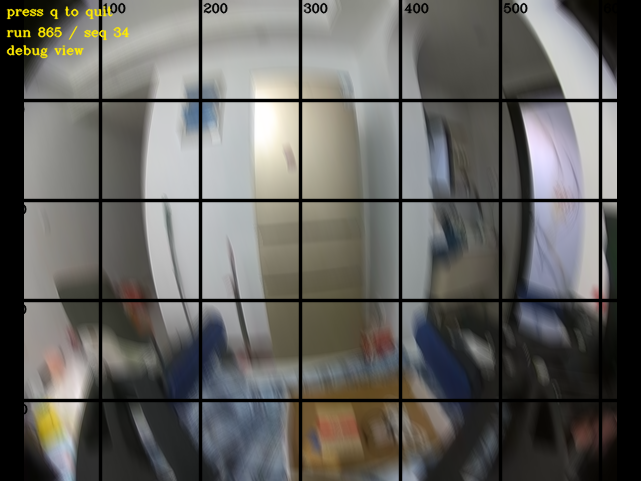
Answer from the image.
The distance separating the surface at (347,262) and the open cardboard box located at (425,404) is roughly 87 cm.
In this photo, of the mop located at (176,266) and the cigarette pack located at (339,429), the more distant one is the mop.
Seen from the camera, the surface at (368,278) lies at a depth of 177 cm.
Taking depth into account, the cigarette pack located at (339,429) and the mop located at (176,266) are 162 cm apart.
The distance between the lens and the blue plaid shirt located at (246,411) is 32 cm.
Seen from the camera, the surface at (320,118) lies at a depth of 99 cm.
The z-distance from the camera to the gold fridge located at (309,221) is 107 cm.
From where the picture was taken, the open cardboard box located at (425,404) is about 30 cm away.
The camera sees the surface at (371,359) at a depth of 48 cm.
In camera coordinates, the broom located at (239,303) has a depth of 126 cm.
